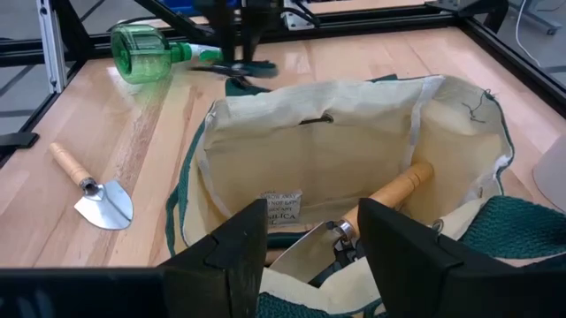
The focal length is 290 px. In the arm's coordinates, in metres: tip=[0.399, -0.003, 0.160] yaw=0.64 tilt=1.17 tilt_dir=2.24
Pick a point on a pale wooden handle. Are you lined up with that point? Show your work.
Pale wooden handle: pixel (400, 188)
Spot straight below the gripper: below the image
Error right in the image ≈ 0.070 m
Error up in the image ≈ 0.075 m
Image right, in the arm's axes = (cos(yaw), sin(yaw)) = (cos(0.64), sin(0.64)) = (0.802, 0.597)
Image up, in the arm's axes = (-sin(yaw), cos(yaw)) = (-0.597, 0.802)
Move = error right × image right + error up × image up = 0.070 × (0.802, 0.597) + 0.075 × (-0.597, 0.802) = (0.011, 0.102) m
New position = tip + move = (0.399, -0.003) + (0.011, 0.102) = (0.410, 0.099) m
Length of the move = √(0.011² + 0.102²) = 0.103 m
Lined up (within 0.02 m)? 0.103 ≥ 0.02, so no
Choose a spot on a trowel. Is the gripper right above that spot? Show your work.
Trowel: pixel (104, 207)
Spot straight below the gripper: below the image
Error right in the image ≈ -0.217 m
Error up in the image ≈ 0.122 m
Image right, in the arm's axes = (cos(yaw), sin(yaw)) = (cos(0.64), sin(0.64)) = (0.802, 0.597)
Image up, in the arm's axes = (-sin(yaw), cos(yaw)) = (-0.597, 0.802)
Move = error right × image right + error up × image up = -0.217 × (0.802, 0.597) + 0.122 × (-0.597, 0.802) = (-0.247, -0.032) m
New position = tip + move = (0.399, -0.003) + (-0.247, -0.032) = (0.152, -0.035) m
Length of the move = √((-0.247)² + (-0.032)²) = 0.249 m
Lined up (within 0.02 m)? 0.249 ≥ 0.02, so no
